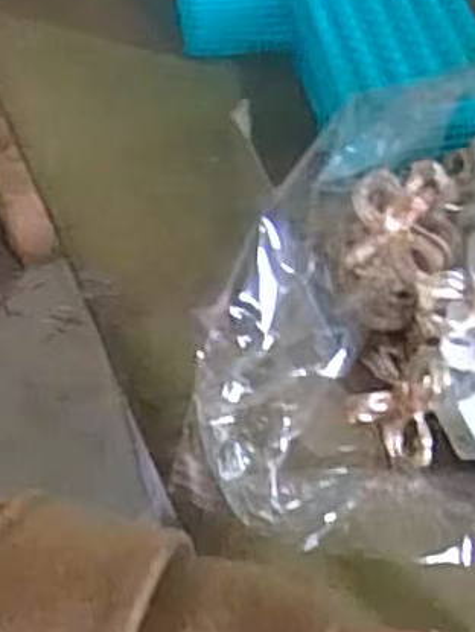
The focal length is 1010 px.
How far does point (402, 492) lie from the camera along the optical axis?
410 mm

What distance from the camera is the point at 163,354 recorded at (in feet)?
1.506

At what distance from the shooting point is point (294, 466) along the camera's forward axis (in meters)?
0.409

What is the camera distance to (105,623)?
0.821 feet

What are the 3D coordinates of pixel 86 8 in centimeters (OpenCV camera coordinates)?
(-9.5, -19.4, 65.2)

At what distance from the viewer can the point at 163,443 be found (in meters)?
0.434

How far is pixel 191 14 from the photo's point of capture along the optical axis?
58.3 cm

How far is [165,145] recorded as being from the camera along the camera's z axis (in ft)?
1.805

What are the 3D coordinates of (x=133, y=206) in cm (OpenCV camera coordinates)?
(-5.3, -5.6, 52.6)

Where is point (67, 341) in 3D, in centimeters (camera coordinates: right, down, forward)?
(-23.0, 3.6, 139.2)

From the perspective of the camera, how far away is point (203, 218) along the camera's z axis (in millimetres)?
507

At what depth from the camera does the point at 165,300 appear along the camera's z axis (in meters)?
0.473

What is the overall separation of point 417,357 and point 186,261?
14.1cm

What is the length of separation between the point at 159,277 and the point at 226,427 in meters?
0.119
